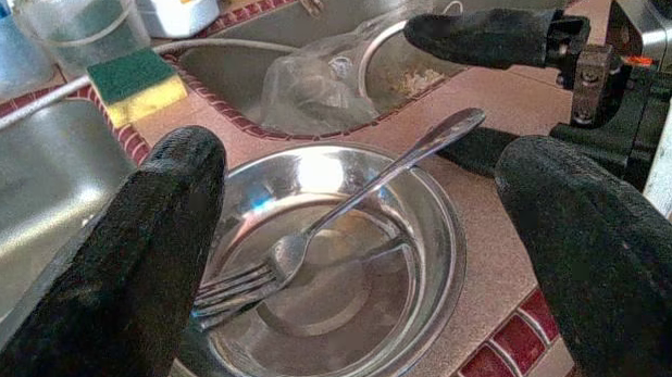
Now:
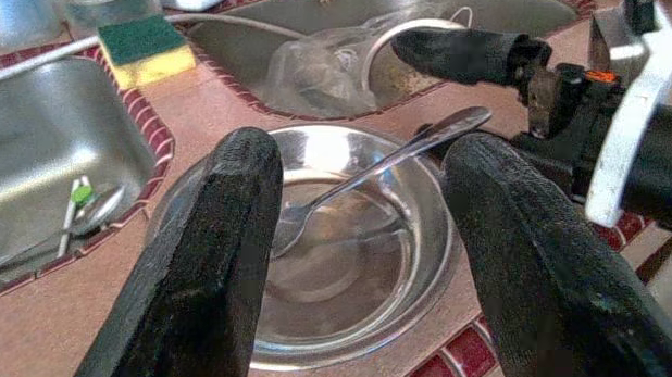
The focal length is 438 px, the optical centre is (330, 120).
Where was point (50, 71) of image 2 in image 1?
[46, 115]
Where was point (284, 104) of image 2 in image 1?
[282, 121]
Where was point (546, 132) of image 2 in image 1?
moved
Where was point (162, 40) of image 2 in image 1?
[151, 73]
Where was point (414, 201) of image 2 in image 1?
[415, 216]
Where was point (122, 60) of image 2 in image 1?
[113, 98]
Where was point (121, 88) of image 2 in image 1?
[115, 126]
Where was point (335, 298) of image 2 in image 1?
[343, 327]
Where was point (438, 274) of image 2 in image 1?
[445, 293]
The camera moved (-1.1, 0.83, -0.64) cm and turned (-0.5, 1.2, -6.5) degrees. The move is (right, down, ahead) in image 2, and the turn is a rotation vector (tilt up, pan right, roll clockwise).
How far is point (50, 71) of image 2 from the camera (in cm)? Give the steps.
Same point in image 1: (46, 115)
Lens distortion: small
Corrected for the turn = (46, 115) rotated by (0.5, -1.2, 6.5) degrees = (35, 78)
Parallax in x = 35 - 50 = -15 px
Pixels from centre = 35 - 330 = -295 px
Depth = (focal length · move right - pixels from centre · move ahead) / parallax = (438 · (-1.1) - (-295) · (-0.64)) / (-15) = (-481.8 - 188.8) / (-15) = -670.6 / (-15) = 44.7 cm
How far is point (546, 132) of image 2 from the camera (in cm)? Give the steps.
Same point in image 1: it moved, so can't triangulate
Depth by eye ≈ 18.5 cm
